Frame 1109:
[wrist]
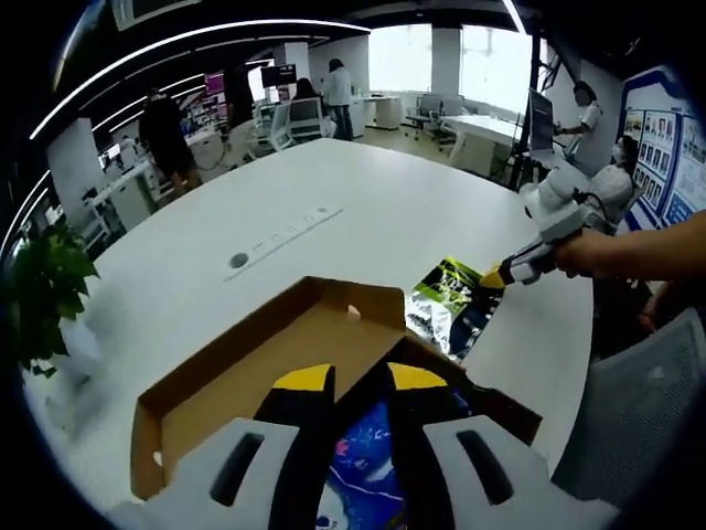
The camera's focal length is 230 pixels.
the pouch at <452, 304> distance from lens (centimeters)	31.4
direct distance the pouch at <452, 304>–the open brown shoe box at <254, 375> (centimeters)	27.4
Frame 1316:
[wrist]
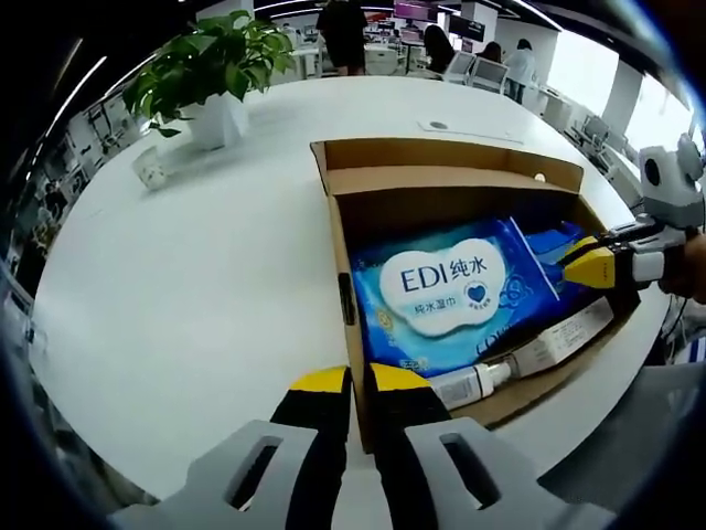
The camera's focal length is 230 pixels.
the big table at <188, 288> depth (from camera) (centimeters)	21.5
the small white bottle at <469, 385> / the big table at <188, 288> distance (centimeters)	29.4
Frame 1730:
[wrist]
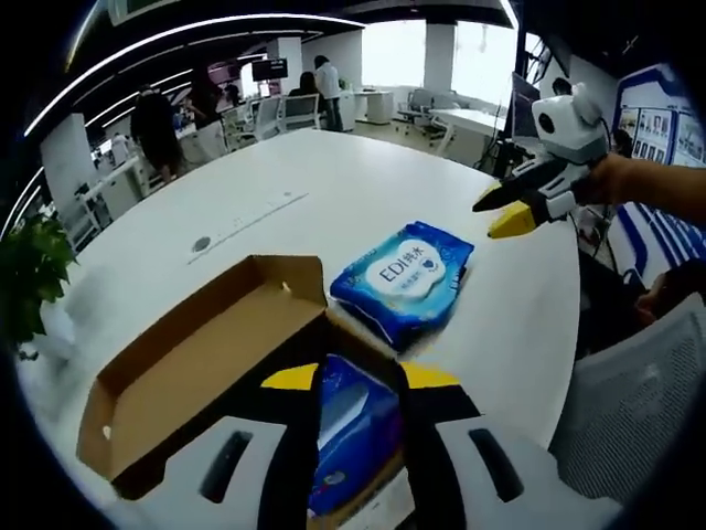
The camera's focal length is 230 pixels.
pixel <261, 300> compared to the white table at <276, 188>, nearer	pixel <261, 300>
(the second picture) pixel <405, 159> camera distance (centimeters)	29.1
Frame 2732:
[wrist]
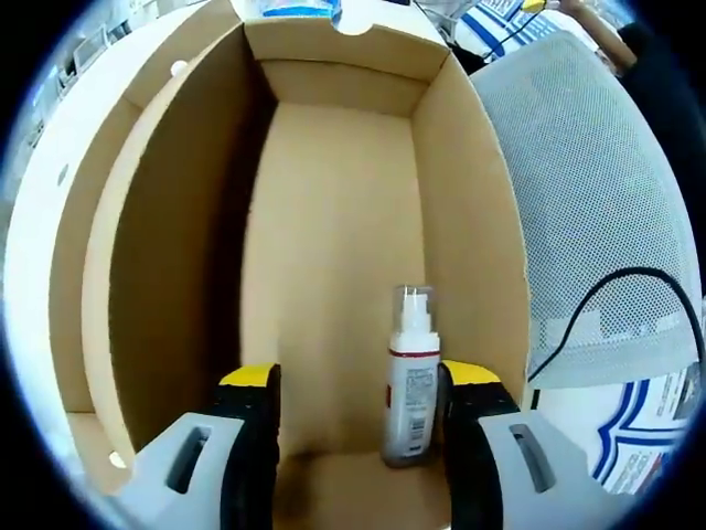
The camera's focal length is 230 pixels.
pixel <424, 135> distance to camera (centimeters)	16.4
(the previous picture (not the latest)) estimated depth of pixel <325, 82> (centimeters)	257.9
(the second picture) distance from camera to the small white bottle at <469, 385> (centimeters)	13.8
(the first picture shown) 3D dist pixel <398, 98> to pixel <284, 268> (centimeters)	501.6
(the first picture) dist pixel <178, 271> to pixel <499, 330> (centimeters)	59.3
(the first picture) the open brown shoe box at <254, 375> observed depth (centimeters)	20.9
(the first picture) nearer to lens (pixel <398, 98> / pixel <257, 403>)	pixel <257, 403>
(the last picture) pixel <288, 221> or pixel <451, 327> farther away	pixel <288, 221>
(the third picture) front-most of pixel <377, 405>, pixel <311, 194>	pixel <377, 405>
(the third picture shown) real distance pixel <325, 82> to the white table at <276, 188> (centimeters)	319.7
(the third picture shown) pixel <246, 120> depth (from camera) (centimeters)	358.7
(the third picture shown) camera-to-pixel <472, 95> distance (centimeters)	325.5
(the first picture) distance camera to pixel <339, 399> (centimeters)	15.1
